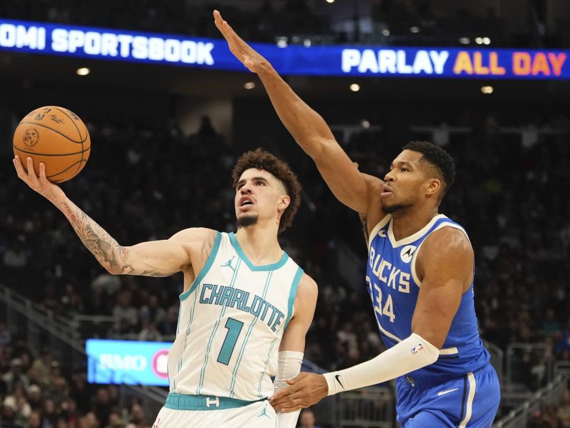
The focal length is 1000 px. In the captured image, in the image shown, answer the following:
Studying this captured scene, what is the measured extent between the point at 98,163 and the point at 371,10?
9018 millimetres

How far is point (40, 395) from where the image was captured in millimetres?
15300

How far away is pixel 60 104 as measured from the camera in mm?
27089

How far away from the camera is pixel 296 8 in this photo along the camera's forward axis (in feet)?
82.9

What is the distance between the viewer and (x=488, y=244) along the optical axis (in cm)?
2380

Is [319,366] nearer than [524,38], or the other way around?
[319,366]

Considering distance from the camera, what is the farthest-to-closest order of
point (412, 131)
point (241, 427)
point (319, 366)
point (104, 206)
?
point (412, 131) → point (104, 206) → point (319, 366) → point (241, 427)

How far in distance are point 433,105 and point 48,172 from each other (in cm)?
2483

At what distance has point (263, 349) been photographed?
5.45 metres

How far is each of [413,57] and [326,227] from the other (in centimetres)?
466

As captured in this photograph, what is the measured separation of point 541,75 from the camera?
23.4 m

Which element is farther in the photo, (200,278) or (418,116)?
(418,116)

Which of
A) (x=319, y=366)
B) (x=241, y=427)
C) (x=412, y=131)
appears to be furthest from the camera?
(x=412, y=131)

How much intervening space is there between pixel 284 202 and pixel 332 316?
14504 millimetres

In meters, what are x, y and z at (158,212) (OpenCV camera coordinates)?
(-2.98, -0.03, 23.42)

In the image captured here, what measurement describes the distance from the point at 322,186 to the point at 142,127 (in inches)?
194

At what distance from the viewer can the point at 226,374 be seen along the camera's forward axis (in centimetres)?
534

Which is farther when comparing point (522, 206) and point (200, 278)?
point (522, 206)

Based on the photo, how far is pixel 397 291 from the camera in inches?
219

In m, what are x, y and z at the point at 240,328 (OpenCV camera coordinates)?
(-0.24, 0.62, 5.39)

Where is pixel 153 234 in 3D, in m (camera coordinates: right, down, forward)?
(-2.90, 0.46, 21.90)

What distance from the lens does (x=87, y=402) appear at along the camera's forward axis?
15.6 metres

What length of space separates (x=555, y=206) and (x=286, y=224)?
20072 mm
